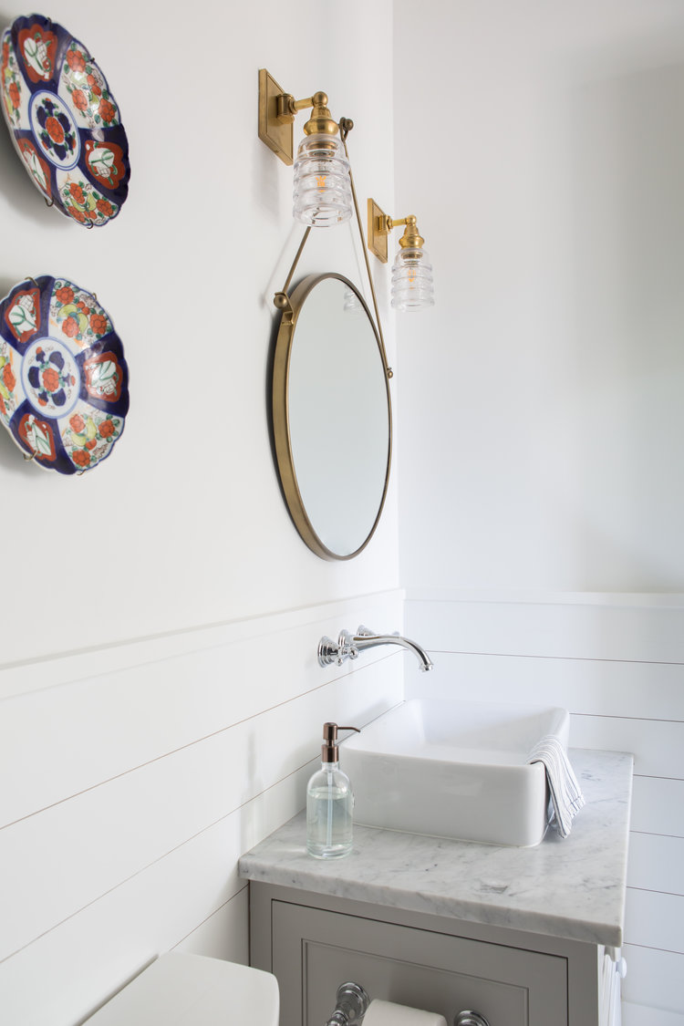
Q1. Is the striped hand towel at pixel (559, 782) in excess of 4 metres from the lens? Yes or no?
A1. no

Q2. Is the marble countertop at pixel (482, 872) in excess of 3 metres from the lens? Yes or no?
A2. no

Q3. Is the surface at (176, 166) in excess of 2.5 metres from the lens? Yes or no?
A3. no

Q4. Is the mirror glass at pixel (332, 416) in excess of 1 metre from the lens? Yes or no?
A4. yes

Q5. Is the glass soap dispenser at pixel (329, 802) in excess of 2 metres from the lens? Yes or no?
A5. no

